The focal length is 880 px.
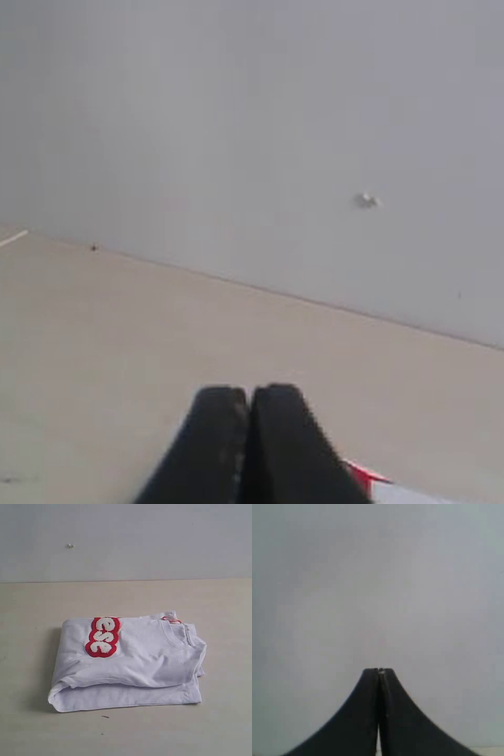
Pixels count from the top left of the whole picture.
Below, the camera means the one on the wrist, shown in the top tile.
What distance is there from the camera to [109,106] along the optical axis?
0.951m

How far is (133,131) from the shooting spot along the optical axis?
0.951 metres

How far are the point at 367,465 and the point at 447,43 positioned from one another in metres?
0.331

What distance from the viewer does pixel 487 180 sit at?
73.3 cm

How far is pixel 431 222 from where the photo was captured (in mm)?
786

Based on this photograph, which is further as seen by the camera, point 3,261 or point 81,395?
point 3,261

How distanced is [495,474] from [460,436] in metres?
0.048

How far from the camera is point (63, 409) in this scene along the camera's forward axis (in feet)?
2.552

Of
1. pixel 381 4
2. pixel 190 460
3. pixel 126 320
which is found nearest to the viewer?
pixel 190 460

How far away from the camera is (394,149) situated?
0.771m

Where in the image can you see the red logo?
(365, 478)

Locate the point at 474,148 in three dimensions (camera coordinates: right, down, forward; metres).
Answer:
(0.182, -0.085, 0.724)

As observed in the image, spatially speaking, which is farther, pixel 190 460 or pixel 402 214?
pixel 402 214

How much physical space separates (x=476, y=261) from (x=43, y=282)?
1.597 feet

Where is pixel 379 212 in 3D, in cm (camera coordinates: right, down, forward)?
(11.7, -3.7, 81.5)

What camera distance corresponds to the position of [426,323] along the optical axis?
0.847 m

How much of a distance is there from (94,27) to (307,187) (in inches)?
11.06

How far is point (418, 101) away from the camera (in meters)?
0.733
